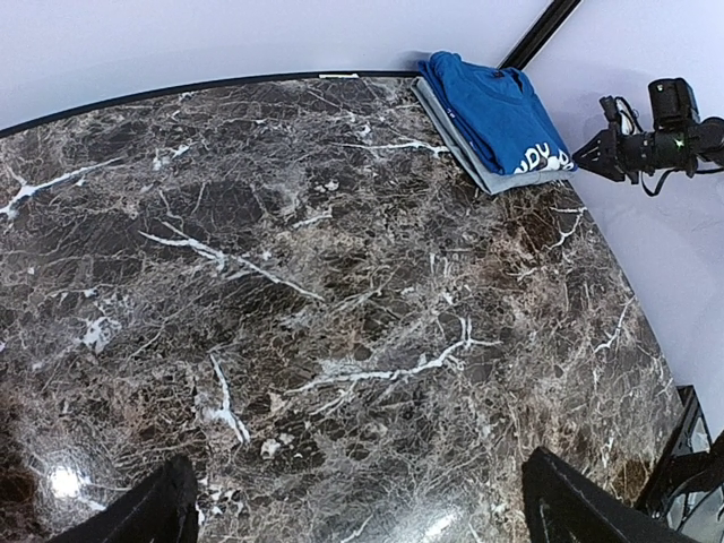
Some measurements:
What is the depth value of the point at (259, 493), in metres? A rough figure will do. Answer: 0.25
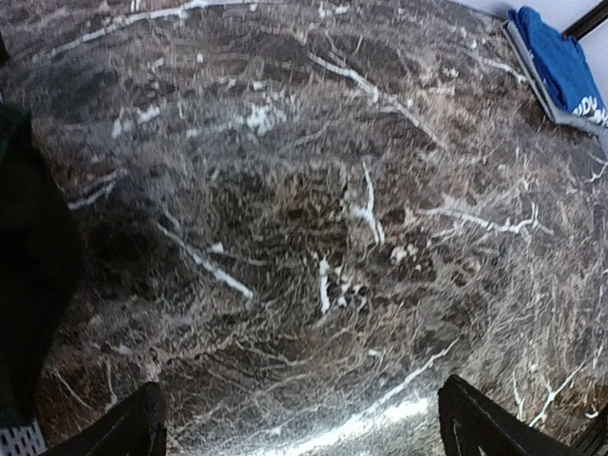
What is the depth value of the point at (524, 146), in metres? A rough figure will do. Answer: 0.35
